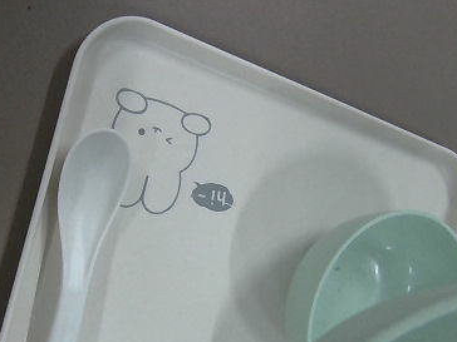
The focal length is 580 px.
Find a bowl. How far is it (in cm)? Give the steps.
Pixel: (376, 259)
Opposite edges: (287, 303), (453, 233)
Apparent size = √((453 − 287)² + (303 − 233)²) = 180 px
Actual size ≈ 11.2 cm
Distance = focal length × actual size / apparent size = 580 × 11.2 / 180 = 36.1 cm
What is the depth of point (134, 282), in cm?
33.2
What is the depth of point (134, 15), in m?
0.312
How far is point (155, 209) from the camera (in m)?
0.332
